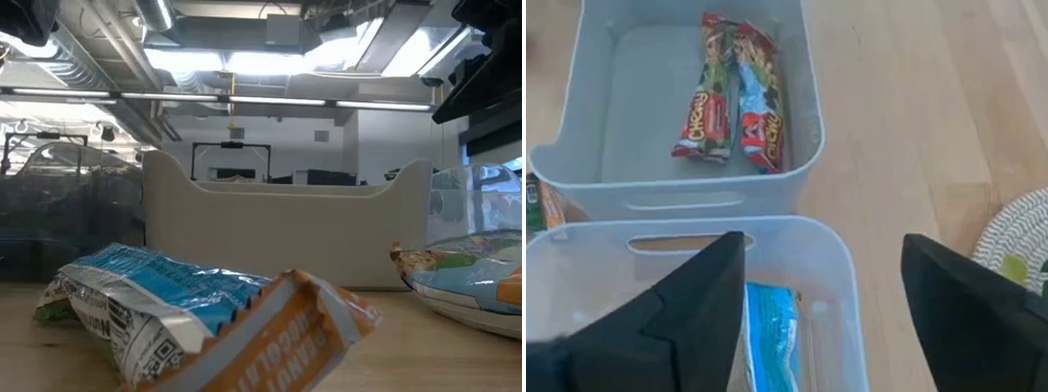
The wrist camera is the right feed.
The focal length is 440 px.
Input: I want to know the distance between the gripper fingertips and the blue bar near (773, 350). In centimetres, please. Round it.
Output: 13 cm.
